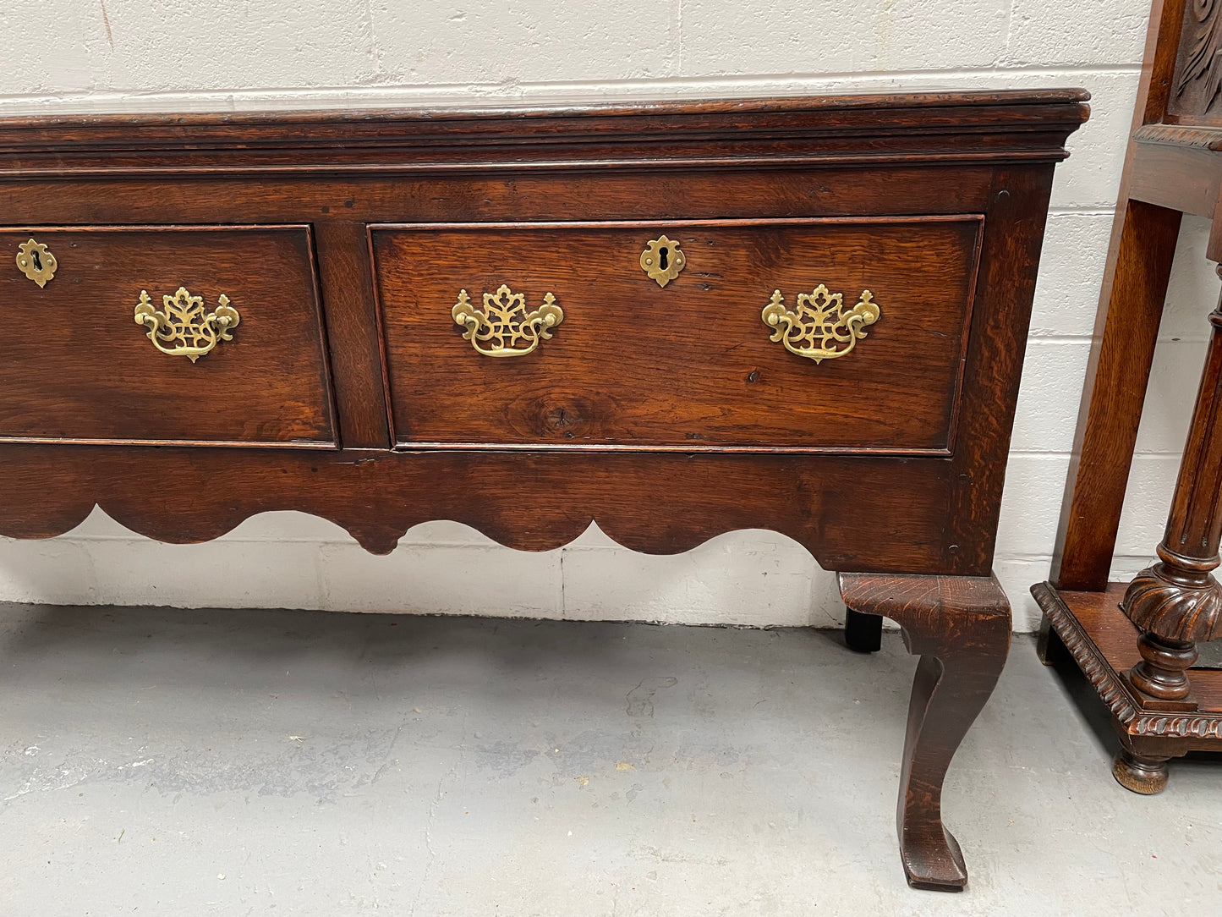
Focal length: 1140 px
Operator: how long is the ornate brass pull at (820, 323) actually, not in the image
Robot: 10.2 centimeters
Operator: which is larger the concrete block at (703, 584) or the wooden drawer front at (678, 332)
Robot: The wooden drawer front
Operator: Camera distance of the wooden drawer front at (678, 332)?
Robot: 103.9 centimeters
